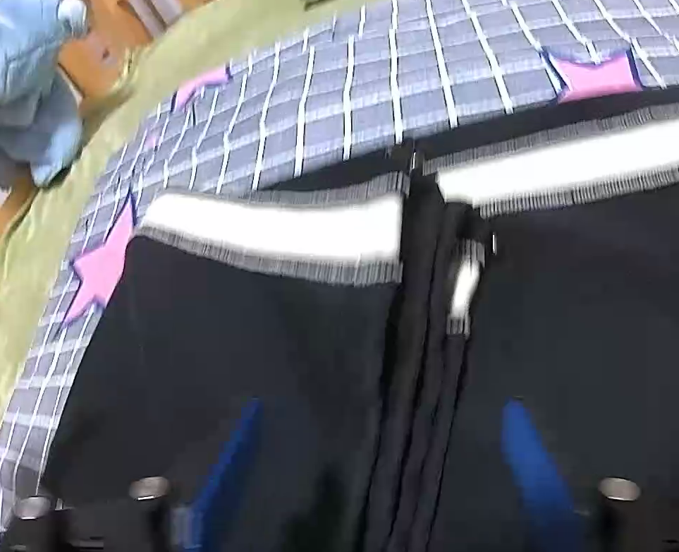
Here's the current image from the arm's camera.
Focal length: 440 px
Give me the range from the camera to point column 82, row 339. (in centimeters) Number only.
33.6
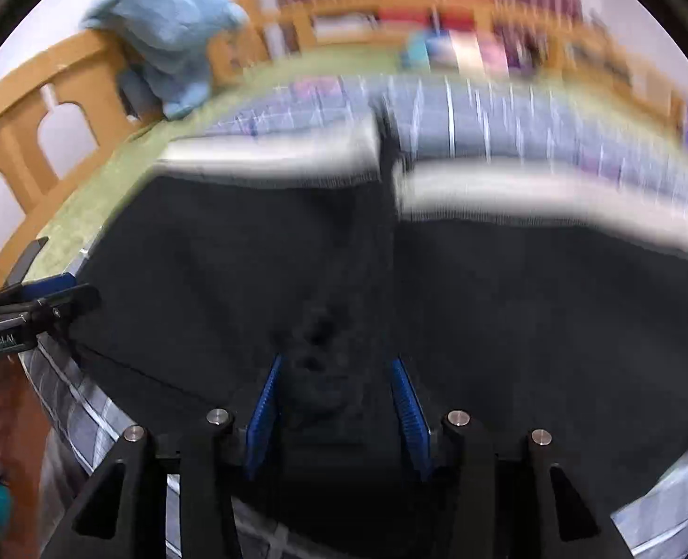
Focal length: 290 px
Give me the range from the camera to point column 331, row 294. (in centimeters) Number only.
14.6
